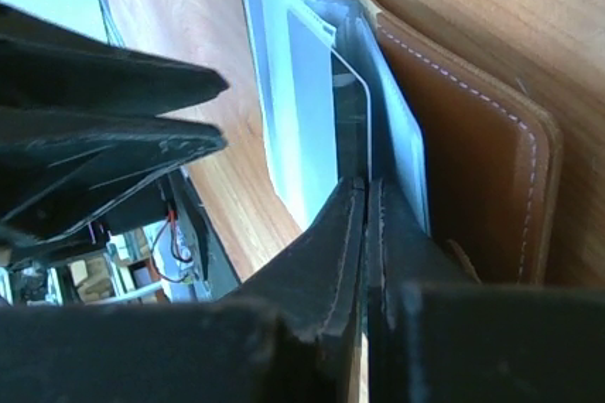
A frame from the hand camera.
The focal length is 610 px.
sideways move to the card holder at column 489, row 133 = right 0.029 metres
